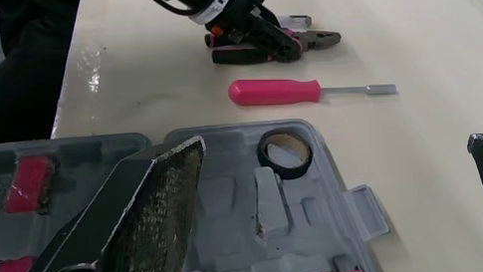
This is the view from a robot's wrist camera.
[request] Teleop here, how wide is the dark tape roll so I can set the jaws in centimeters?
[reply] 4.5 centimetres
